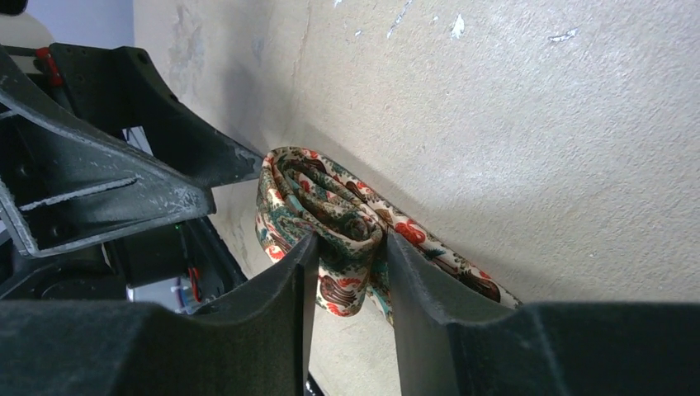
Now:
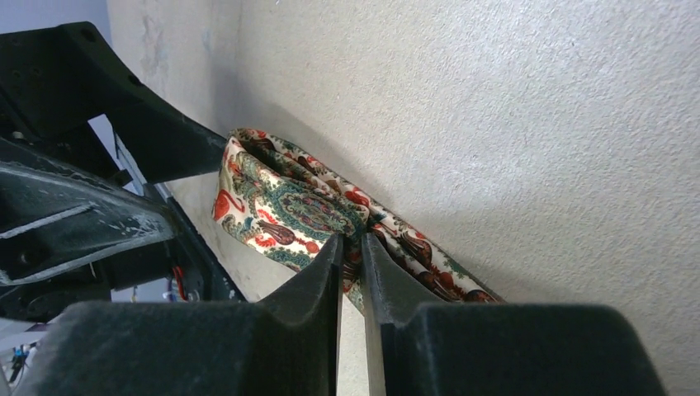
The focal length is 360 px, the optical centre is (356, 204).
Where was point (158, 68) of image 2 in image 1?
[191, 63]
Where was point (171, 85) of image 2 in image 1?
[205, 83]
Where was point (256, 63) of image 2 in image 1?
[320, 88]
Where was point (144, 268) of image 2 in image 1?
[160, 268]
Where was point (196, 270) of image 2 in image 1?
[214, 274]
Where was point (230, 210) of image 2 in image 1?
moved
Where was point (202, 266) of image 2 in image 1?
[223, 273]
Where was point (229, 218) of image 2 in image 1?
moved
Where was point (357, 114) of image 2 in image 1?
[445, 173]
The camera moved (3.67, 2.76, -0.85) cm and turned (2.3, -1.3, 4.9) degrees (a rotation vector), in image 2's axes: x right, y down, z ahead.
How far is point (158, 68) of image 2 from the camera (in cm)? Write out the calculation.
Same point in image 1: (191, 63)
Lens distortion: small
With the camera's turn undone = (191, 63) rotated by (-2.3, 1.3, -4.9) degrees = (192, 95)
Shift in x = 192 - 158 = 34 px
Pixels from centre = 192 - 356 = -164 px
Depth = (focal length × move right - pixels from centre × move ahead) / shift = (360 × 3.67 - (-164) × (-0.85)) / 34 = (1321.2 - 139.4) / 34 = 1181.8 / 34 = 34.8 cm
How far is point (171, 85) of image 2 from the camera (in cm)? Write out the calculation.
Same point in image 1: (205, 83)
Lens distortion: small
With the camera's turn undone = (205, 83) rotated by (-2.3, 1.3, -4.9) degrees = (207, 113)
Shift in x = 207 - 171 = 36 px
Pixels from centre = 207 - 356 = -149 px
Depth = (focal length × move right - pixels from centre × move ahead) / shift = (360 × 3.67 - (-149) × (-0.85)) / 36 = (1321.2 - 126.65) / 36 = 1194.55 / 36 = 33.2 cm
